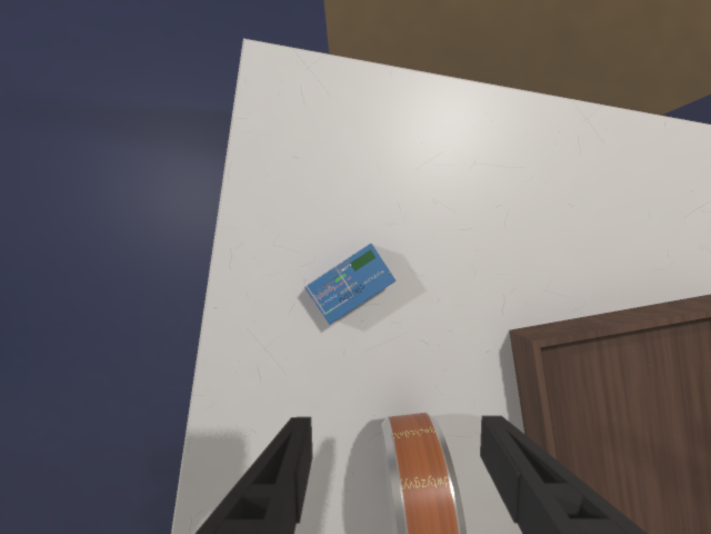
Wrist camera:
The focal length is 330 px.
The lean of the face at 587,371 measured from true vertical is 90°.
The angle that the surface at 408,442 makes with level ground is 69°.
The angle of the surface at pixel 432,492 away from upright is 55°.
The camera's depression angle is 87°.
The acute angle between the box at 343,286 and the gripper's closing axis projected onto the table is 33°.
